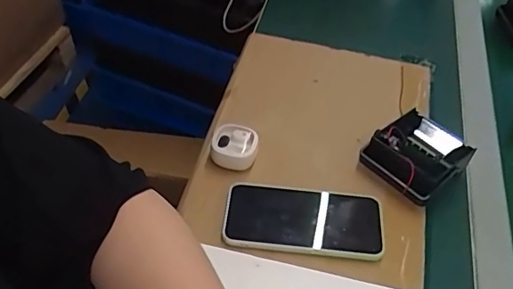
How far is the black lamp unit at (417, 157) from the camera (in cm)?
53.5
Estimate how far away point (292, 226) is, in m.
0.485
